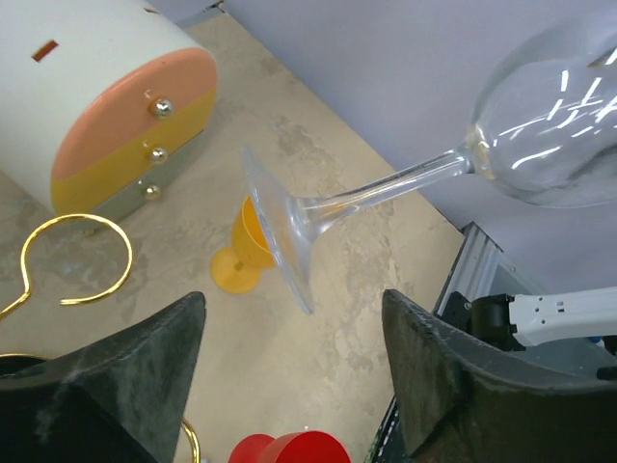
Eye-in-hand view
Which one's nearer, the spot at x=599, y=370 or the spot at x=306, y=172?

The spot at x=306, y=172.

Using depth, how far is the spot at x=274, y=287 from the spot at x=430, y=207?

Approximately 42 cm.

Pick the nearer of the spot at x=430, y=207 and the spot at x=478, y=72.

The spot at x=478, y=72.

